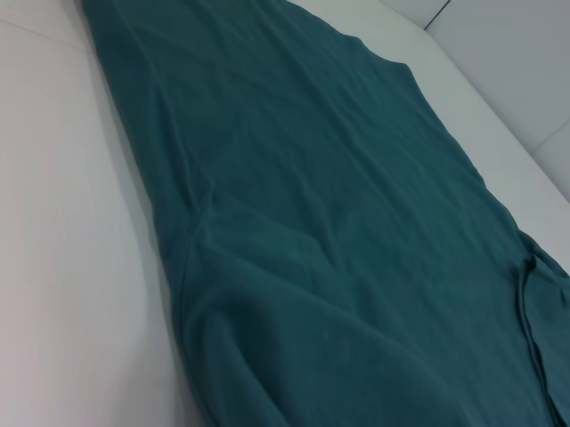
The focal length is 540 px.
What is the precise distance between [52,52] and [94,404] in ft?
0.721

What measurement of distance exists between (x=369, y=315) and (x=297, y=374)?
0.103 metres

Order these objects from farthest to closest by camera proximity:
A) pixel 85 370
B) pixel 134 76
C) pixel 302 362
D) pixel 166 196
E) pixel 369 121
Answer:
pixel 369 121
pixel 134 76
pixel 166 196
pixel 302 362
pixel 85 370

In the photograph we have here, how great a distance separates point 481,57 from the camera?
109.0 cm

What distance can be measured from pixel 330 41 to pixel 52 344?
22.21 inches

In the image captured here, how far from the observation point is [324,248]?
35.0 cm

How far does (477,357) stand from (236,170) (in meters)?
0.208

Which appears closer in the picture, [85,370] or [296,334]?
[85,370]

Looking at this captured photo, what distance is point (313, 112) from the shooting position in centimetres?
49.3

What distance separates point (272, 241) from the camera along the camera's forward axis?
12.46 inches

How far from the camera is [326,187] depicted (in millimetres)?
412

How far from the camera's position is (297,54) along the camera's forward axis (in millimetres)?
571

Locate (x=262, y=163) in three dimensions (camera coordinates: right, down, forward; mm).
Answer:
(-12, -38, 379)

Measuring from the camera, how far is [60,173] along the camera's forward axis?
0.262m

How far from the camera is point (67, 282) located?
22.3 cm

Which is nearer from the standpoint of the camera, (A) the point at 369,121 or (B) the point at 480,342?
(B) the point at 480,342

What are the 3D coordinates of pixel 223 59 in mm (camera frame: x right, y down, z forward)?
(-47, -132, 455)

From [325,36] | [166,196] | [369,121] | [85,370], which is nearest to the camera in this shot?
[85,370]

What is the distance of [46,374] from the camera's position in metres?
0.193

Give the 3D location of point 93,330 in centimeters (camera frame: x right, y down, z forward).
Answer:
(-7.3, 4.5, 21.5)

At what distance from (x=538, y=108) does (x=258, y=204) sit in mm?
828

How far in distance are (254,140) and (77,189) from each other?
159mm
